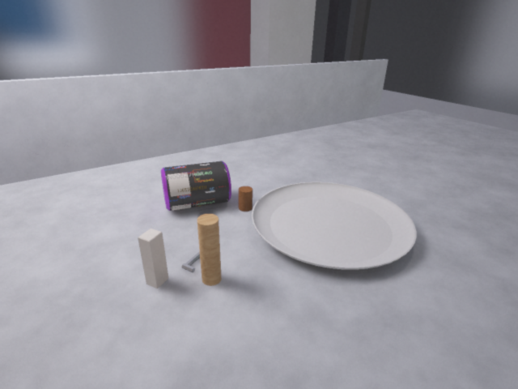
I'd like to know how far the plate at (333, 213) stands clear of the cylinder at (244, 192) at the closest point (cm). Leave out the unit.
1.0
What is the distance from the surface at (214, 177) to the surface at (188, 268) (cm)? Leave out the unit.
17.3
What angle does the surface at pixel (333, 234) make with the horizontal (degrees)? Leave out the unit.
0
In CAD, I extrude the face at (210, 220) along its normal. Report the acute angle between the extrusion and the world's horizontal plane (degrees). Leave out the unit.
89
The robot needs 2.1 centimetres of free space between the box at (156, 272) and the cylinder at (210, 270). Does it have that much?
yes
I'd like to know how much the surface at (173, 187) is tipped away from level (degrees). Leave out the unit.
63
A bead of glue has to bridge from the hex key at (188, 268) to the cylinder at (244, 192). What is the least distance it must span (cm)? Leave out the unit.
12.6
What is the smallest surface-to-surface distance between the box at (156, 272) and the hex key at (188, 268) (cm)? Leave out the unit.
2.2
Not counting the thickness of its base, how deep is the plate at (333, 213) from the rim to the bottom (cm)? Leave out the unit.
1.6
